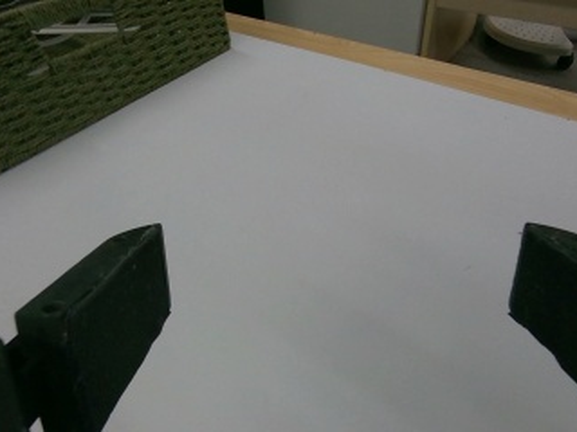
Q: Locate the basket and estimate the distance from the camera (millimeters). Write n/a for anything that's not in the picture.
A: 58,81, 391 mm
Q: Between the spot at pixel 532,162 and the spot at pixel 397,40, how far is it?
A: I get 1307 mm.
